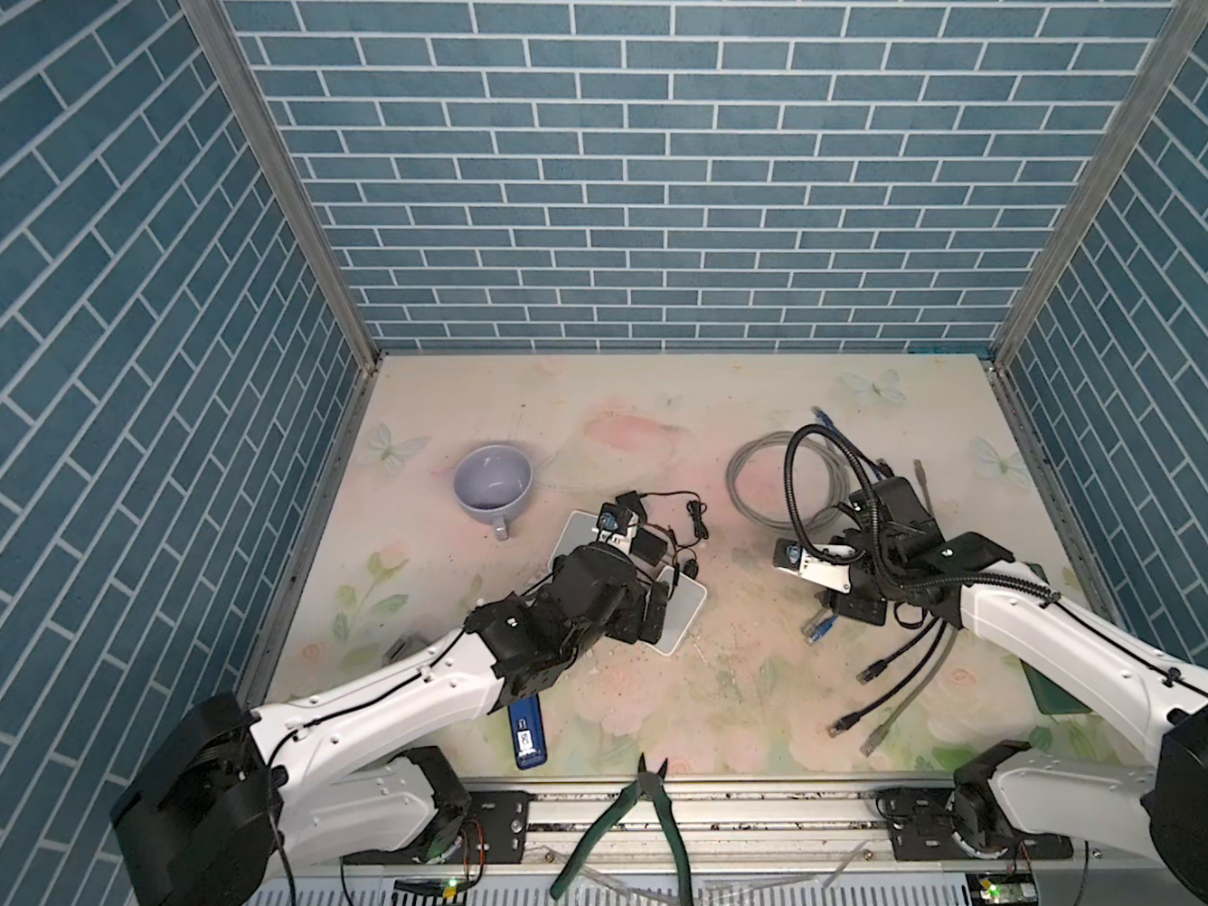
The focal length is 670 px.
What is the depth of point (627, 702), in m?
0.847
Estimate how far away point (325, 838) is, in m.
0.527
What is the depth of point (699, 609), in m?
0.887
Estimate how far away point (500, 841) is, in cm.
74.0
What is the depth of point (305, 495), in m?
1.077
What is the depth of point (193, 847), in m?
0.403
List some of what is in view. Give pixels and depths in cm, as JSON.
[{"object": "green handled pliers", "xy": [647, 781], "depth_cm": 78.0}, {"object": "lavender ceramic cup", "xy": [491, 481], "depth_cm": 102.8}]
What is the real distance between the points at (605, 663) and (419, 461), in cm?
45.9
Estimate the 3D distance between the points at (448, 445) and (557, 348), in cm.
28.9
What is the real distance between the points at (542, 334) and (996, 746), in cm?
94.0
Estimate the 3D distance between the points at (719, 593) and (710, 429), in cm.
30.4
